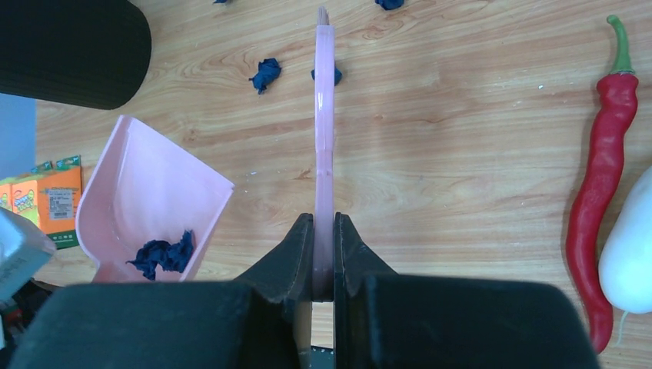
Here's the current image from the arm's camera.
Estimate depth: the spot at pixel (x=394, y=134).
360 millimetres
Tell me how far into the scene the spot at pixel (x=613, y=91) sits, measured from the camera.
266 millimetres
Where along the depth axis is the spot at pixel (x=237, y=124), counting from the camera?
448 millimetres
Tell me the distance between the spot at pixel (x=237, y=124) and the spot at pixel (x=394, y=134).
215 millimetres
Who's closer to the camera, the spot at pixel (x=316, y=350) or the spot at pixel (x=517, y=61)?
the spot at pixel (x=517, y=61)
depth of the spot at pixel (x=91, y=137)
577 millimetres
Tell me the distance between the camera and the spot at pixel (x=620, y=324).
272 millimetres
